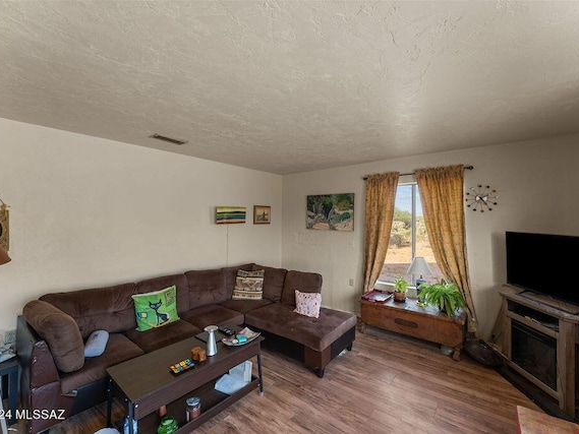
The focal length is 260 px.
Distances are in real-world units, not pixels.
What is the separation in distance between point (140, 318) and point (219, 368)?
1.26 m

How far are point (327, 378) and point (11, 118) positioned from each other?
385 cm

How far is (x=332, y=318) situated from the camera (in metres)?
3.00

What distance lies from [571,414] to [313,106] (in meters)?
3.22

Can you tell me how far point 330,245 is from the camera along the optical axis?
14.5 feet

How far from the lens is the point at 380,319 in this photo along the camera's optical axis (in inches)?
132

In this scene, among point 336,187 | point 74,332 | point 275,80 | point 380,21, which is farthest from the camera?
point 336,187

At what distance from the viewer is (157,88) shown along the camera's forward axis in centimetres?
181

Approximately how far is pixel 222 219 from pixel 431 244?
307 centimetres

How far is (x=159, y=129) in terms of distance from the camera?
2.65 metres

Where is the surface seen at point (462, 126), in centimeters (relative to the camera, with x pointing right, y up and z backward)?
(168, 88, -242)

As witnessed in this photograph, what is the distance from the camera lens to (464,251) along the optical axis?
122 inches

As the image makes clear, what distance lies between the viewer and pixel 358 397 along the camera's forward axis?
7.57 ft

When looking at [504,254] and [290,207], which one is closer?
[504,254]

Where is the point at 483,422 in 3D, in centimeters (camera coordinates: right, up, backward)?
(156, -164, -200)

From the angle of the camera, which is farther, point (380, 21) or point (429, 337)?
point (429, 337)

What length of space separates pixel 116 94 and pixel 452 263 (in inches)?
152

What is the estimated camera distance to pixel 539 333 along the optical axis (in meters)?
2.27

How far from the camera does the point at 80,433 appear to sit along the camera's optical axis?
6.38 feet

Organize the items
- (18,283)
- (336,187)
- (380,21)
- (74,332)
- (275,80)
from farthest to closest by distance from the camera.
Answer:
(336,187) > (18,283) > (74,332) > (275,80) > (380,21)

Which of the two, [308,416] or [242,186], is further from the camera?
[242,186]

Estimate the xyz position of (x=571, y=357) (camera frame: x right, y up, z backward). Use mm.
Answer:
(2289, -1139, -2005)

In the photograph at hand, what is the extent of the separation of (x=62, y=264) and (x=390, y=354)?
3.75 m
